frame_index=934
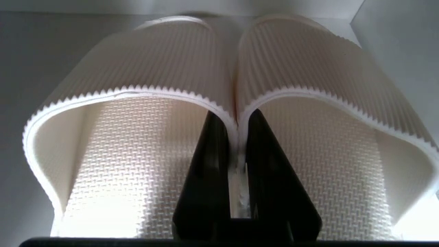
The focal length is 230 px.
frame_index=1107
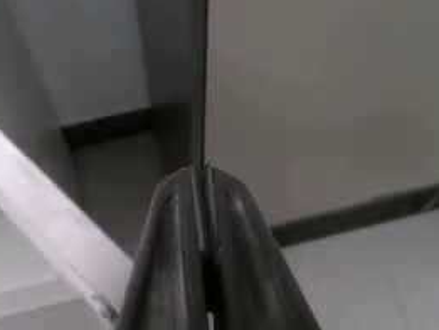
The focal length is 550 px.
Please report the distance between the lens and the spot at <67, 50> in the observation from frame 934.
Approx. 0.203 m.
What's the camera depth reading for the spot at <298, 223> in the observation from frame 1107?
Approx. 0.908 m.
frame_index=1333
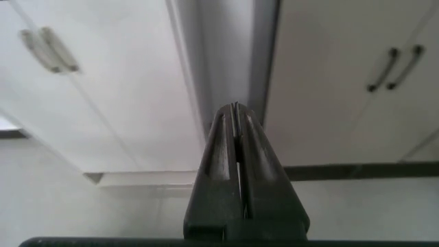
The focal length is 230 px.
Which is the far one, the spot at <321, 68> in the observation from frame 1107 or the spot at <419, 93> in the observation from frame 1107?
The spot at <419, 93> in the observation from frame 1107.
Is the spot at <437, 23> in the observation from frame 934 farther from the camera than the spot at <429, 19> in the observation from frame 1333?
No.
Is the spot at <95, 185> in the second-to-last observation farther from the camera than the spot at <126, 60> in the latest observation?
Yes.
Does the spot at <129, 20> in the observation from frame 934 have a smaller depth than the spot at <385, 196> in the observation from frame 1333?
Yes.
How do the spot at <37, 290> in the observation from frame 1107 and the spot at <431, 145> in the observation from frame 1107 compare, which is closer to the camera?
The spot at <431, 145> in the observation from frame 1107.
